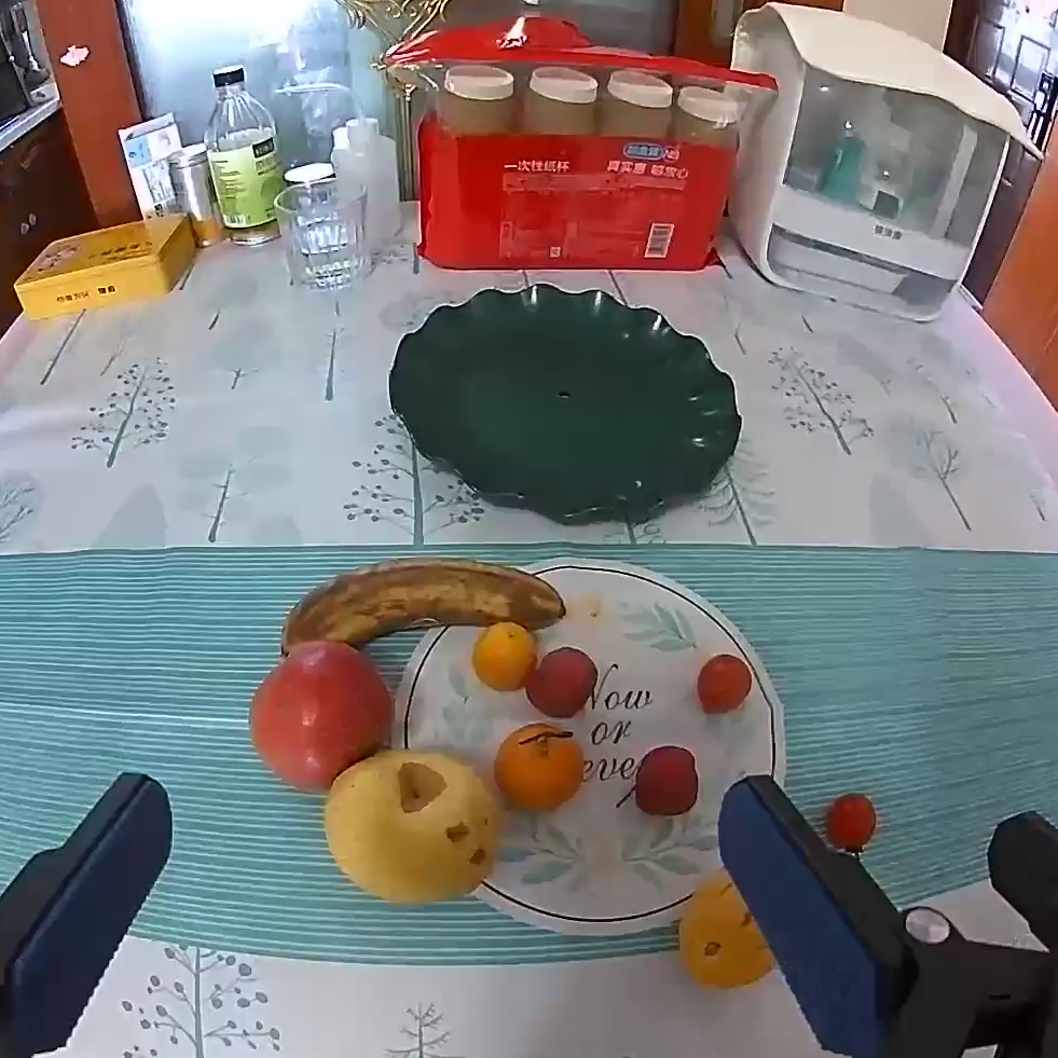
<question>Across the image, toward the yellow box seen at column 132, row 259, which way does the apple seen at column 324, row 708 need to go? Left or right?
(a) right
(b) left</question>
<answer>(b)</answer>
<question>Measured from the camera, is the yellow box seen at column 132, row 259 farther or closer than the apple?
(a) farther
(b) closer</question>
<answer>(a)</answer>
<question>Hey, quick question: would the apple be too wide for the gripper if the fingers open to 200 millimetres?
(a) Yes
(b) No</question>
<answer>(b)</answer>
